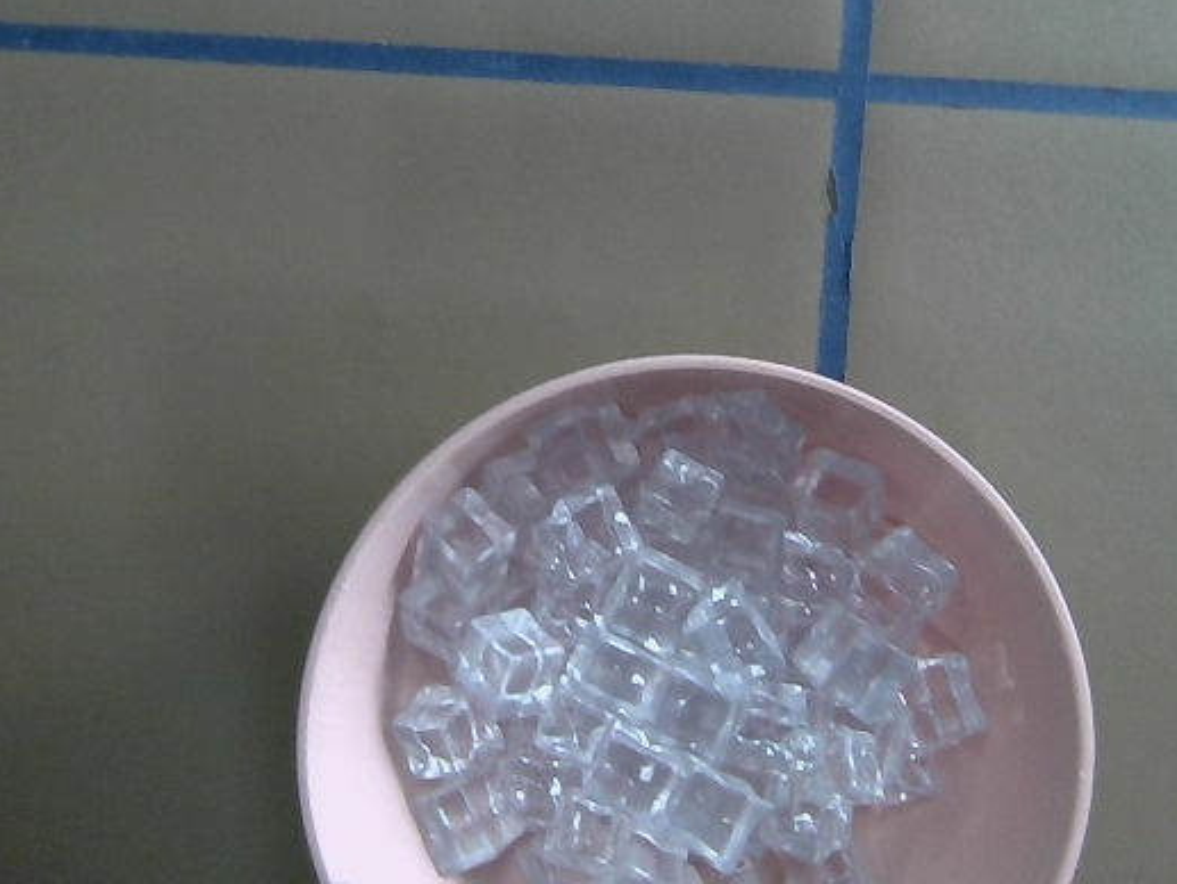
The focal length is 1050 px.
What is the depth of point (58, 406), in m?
0.37
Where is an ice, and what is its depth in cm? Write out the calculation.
Pixel: (513, 661)
Edges: (487, 709), (530, 613)
Apparent span = sqrt((530 - 487)^2 + (709 - 613)^2) = 105 px
Physical span: about 3.0 cm
Depth = focal length * physical span / apparent span = 1050 * 3.0 / 105 = 30.0 cm
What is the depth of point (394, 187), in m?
0.37
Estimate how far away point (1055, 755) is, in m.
0.27
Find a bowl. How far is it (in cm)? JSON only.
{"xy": [1007, 821], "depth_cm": 28.8}
